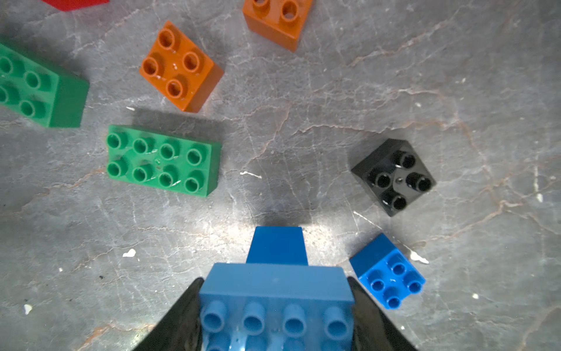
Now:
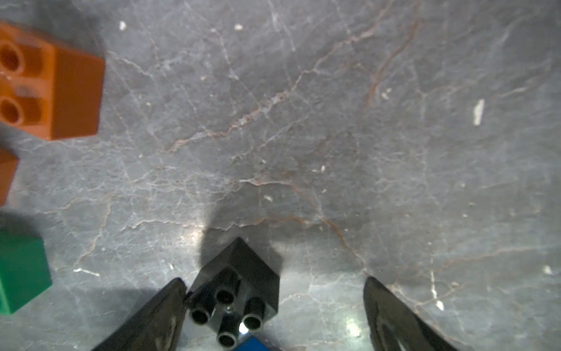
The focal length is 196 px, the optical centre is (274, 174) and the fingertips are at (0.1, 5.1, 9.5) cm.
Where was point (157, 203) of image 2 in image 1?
[328, 109]
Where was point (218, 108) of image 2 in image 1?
[394, 32]
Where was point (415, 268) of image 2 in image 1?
[523, 164]
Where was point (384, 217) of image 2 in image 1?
[504, 120]
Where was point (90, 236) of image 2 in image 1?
[264, 140]
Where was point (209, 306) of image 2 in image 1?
[390, 172]
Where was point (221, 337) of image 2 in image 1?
[396, 200]
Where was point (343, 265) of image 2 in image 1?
[468, 162]
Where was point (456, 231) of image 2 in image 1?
[556, 132]
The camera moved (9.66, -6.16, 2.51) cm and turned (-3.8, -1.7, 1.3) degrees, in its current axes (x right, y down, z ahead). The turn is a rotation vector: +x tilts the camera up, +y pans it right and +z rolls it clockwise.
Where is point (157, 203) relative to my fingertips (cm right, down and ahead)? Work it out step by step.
Match in image 1: (328, 109)
Lens distortion: small
With the camera's turn undone = (328, 109) rotated by (3.8, 1.7, -1.3) degrees = (334, 92)
Shift in x = 334 - 157 = 177 px
Pixels from centre = 334 - 274 = 60 px
Depth = (focal length * move right - pixels from centre * move ahead) / shift = (196 * 9.66 - 60 * 2.51) / 177 = (1893.36 - 150.6) / 177 = 1742.76 / 177 = 9.8 cm
Right of the camera ~ -5.9 cm
Down from the camera ~ 1.3 cm
Offset = (right, down, depth) - fingertips = (-5.9, 1.3, 9.8) - (0.1, 5.1, 9.5) = (-6.0, -3.8, 0.3) cm
Between the fingers? no
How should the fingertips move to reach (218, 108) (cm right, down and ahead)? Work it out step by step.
Match in image 1: (394, 32)
Lens distortion: small
With the camera's turn undone = (394, 32) rotated by (3.8, 1.7, -1.3) degrees = (405, 5)
Shift in x = 405 - 218 = 187 px
Pixels from centre = 405 - 274 = 131 px
Depth = (focal length * move right - pixels from centre * move ahead) / shift = (196 * 9.66 - 131 * 2.51) / 187 = (1893.36 - 328.81) / 187 = 1564.55 / 187 = 8.4 cm
Right of the camera ~ -2.4 cm
Down from the camera ~ -2.6 cm
Offset = (right, down, depth) - fingertips = (-2.4, -2.6, 8.4) - (0.1, 5.1, 9.5) = (-2.5, -7.7, -1.1) cm
Between the fingers? no
